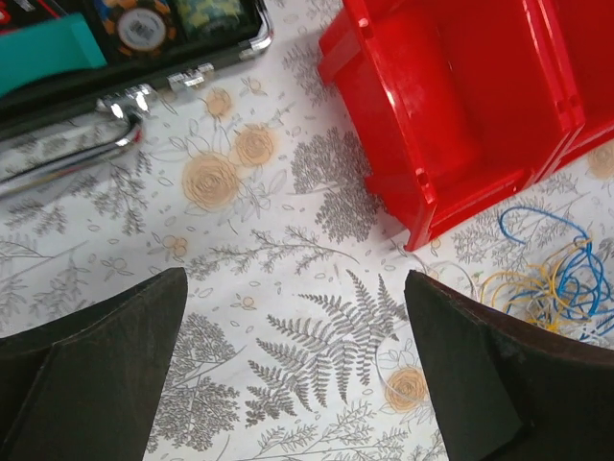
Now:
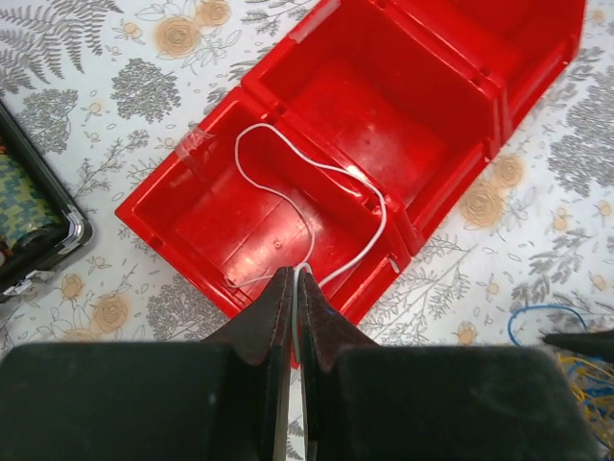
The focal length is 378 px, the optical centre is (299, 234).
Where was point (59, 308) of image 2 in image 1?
[198, 123]
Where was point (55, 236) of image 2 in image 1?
[244, 32]
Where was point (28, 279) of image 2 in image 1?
[200, 72]
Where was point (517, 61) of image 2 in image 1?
out of view
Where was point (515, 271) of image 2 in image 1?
[609, 225]
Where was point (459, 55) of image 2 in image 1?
out of view
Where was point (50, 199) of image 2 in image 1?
out of view
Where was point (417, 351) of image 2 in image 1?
on the gripper
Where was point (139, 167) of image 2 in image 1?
out of view
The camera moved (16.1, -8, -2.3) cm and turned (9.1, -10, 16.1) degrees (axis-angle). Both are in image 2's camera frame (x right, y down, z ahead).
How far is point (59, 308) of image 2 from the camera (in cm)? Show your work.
In image 1: (198, 123)
Lens distortion: small
Corrected for the turn = (198, 123) rotated by (-9.1, 10, -16.1) degrees = (250, 209)
Parallax in x = 250 − 59 = 191 px
Pixels from centre = 250 − 299 = -49 px
Depth = (focal length × move right − pixels from centre × move ahead) / parallax = (378 × 16.1 − (-49) × (-2.3)) / 191 = (6085.8 − 112.7) / 191 = 5973.1 / 191 = 31.3 cm
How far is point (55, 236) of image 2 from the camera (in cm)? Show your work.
In image 1: (244, 32)
Lens distortion: small
Corrected for the turn = (244, 32) rotated by (-9.1, 10, -16.1) degrees = (270, 118)
Parallax in x = 270 − 55 = 215 px
Pixels from centre = 270 − 299 = -29 px
Depth = (focal length × move right − pixels from centre × move ahead) / parallax = (378 × 16.1 − (-29) × (-2.3)) / 215 = (6085.8 − 66.7) / 215 = 6019.1 / 215 = 28.0 cm
